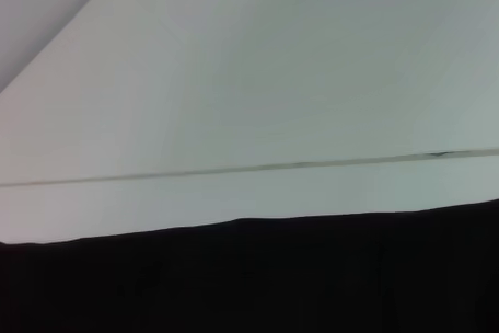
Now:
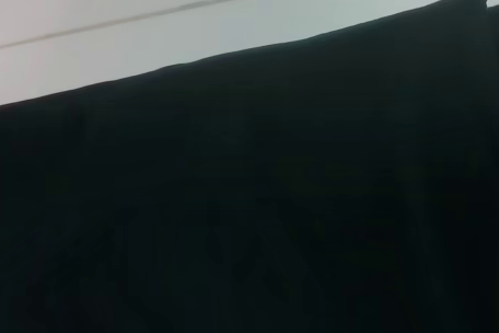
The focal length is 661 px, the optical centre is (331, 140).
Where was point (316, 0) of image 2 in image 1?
[388, 180]
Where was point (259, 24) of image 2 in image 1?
[333, 196]
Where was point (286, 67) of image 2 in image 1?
[357, 246]
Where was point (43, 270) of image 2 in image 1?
out of view
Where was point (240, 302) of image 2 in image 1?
out of view
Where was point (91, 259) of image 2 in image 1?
out of view
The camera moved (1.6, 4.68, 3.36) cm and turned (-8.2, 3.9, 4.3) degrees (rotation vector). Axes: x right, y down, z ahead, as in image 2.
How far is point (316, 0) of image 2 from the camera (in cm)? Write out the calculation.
In image 1: (388, 180)
Lens distortion: small
Corrected for the turn = (388, 180) rotated by (8.2, -3.9, -4.3) degrees = (342, 83)
Shift in y = 83 − 0 = 83 px
Pixels from centre = 83 − 140 = -57 px
Depth = (focal length × move down − pixels from centre × move ahead) / shift = (661 × 4.68 − (-57) × 3.36) / 83 = (3093.48 − (-191.52)) / 83 = 3285 / 83 = 39.6 cm
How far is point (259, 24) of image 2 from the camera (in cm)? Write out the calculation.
In image 1: (333, 196)
Lens distortion: small
Corrected for the turn = (333, 196) rotated by (8.2, -3.9, -4.3) degrees = (289, 103)
Shift in y = 103 − 24 = 79 px
Pixels from centre = 103 − 140 = -37 px
Depth = (focal length × move down − pixels from centre × move ahead) / shift = (661 × 4.68 − (-37) × 3.36) / 79 = (3093.48 − (-124.32)) / 79 = 3217.8 / 79 = 40.7 cm
